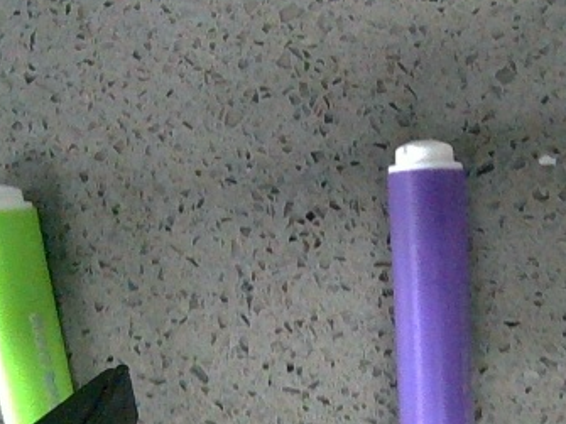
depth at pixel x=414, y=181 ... 13.1 cm
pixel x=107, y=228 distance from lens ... 15.3 cm
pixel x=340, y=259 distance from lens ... 14.3 cm
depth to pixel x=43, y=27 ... 15.7 cm
